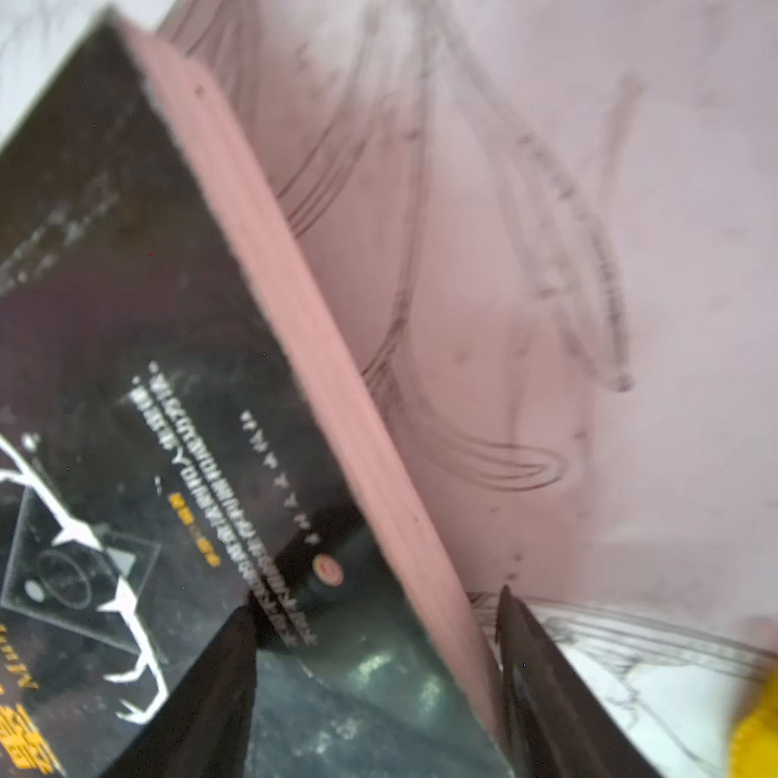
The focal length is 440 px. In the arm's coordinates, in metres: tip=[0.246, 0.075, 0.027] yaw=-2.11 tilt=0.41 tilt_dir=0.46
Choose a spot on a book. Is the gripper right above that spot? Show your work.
Book: at (87, 458)
Where the gripper would land: (371, 629)
Error right in the picture ≈ -0.059 m
Error up in the picture ≈ 0.035 m
Picture right, in the arm's axes = (cos(yaw), sin(yaw)) = (cos(-2.11), sin(-2.11)) = (-0.513, -0.858)
Picture up, in the arm's axes = (-sin(yaw), cos(yaw)) = (0.858, -0.513)
Move = error right × picture right + error up × picture up = -0.059 × (-0.513, -0.858) + 0.035 × (0.858, -0.513) = (0.060, 0.033) m
Target = tip + move = (0.246, 0.075) + (0.060, 0.033) = (0.306, 0.108) m
Distance to move = √(0.060² + 0.033²) = 0.068 m
Lined up (within 0.02 m)? 0.068 ≥ 0.02, so no
